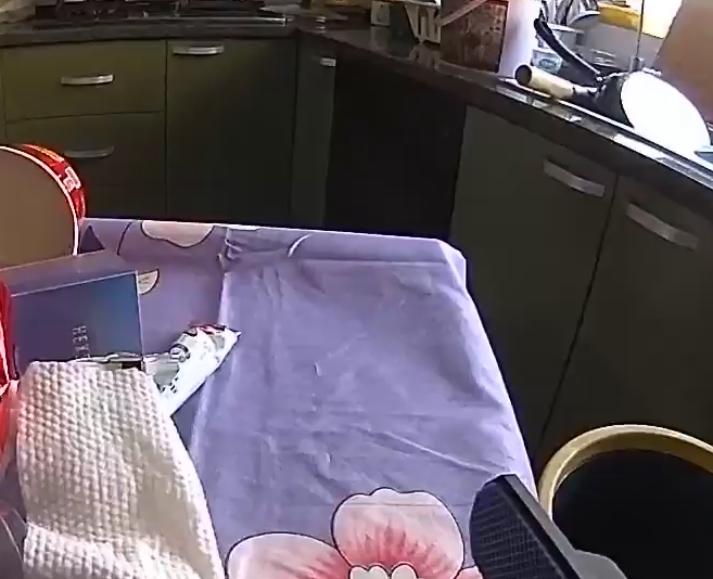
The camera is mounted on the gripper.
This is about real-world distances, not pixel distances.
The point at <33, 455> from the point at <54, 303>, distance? 110 mm
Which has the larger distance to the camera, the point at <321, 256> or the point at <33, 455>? The point at <321, 256>
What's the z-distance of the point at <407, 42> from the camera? 1720 mm
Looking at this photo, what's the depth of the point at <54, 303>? 336 mm
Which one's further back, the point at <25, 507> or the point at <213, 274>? The point at <213, 274>
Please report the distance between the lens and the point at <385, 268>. 564 mm
